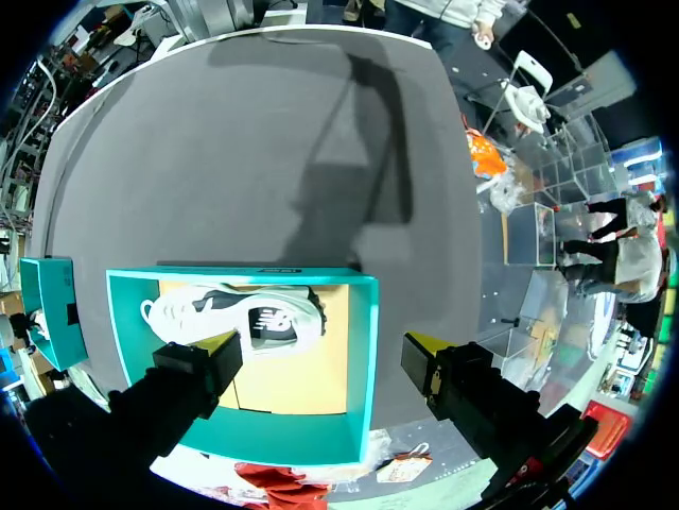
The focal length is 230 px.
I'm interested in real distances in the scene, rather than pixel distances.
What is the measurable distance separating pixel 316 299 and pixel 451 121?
475 millimetres

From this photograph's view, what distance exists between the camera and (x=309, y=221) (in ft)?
1.189

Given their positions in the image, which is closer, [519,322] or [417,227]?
[417,227]

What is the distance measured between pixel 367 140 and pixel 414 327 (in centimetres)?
35.4

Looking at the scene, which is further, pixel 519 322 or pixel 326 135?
pixel 519 322

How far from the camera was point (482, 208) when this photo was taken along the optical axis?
4.077 ft

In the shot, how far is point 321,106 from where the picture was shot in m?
0.365

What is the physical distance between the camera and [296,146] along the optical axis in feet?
1.183

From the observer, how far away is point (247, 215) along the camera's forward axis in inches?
13.89

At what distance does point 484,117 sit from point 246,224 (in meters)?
1.962

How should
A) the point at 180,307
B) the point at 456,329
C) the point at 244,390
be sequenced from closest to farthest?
the point at 180,307
the point at 244,390
the point at 456,329

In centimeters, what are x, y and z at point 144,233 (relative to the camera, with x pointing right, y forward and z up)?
(-37.3, 33.1, 4.2)

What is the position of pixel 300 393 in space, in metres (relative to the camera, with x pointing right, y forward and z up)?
(-0.057, 0.352, -0.255)

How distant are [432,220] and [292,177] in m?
0.262

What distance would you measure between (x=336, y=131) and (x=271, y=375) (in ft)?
1.494

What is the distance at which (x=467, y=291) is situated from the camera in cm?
39.1

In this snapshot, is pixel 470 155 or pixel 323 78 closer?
pixel 323 78

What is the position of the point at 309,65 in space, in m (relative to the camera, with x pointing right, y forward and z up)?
(-0.050, 0.363, 0.414)

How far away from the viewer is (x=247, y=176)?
353 millimetres

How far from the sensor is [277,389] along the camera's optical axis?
34.8cm

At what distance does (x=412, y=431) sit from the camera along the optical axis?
977 millimetres

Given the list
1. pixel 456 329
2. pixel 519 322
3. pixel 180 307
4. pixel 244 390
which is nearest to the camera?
pixel 180 307

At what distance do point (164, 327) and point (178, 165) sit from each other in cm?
30.0
